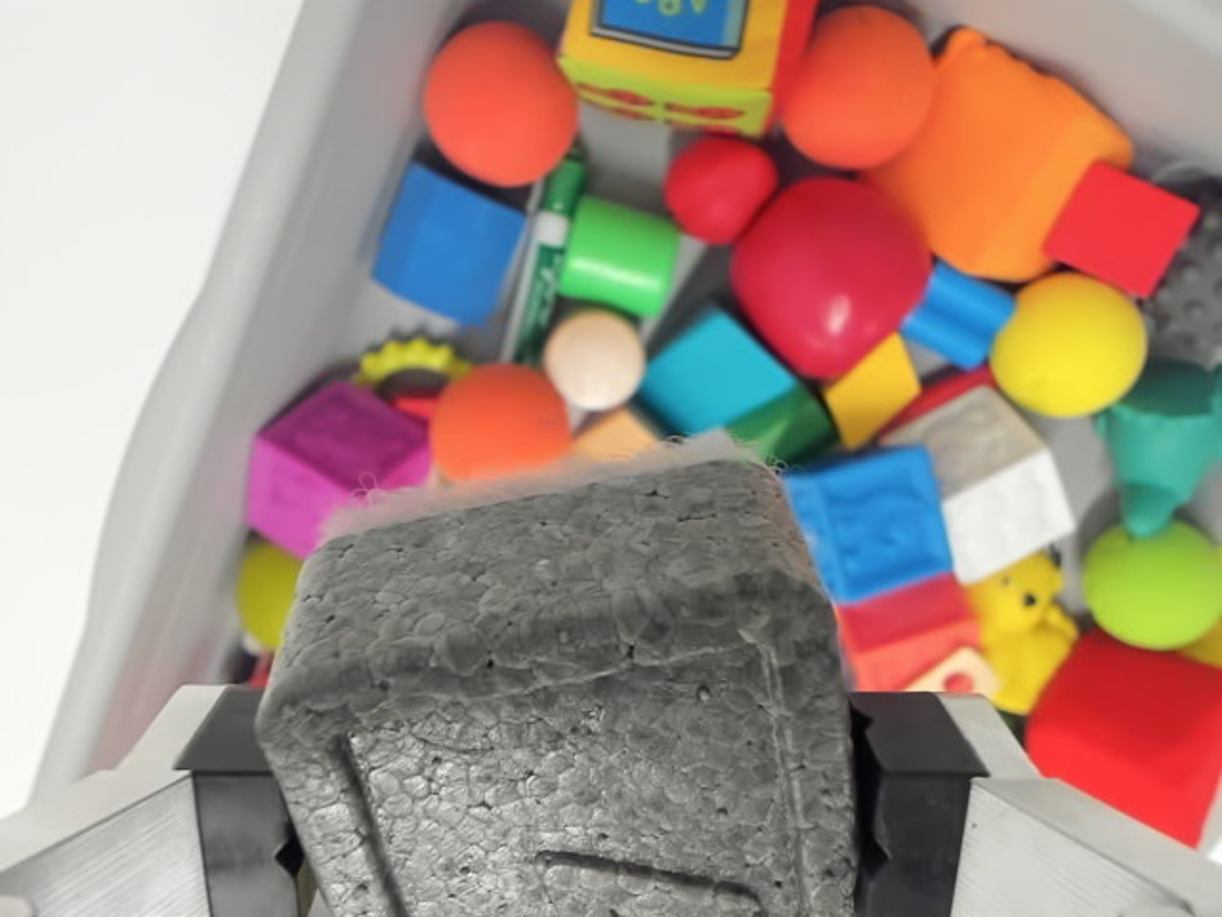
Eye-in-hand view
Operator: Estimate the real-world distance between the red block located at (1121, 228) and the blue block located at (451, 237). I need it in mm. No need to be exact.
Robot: 269
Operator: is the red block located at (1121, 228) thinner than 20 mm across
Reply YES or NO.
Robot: NO
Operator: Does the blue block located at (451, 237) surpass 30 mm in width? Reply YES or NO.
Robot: YES
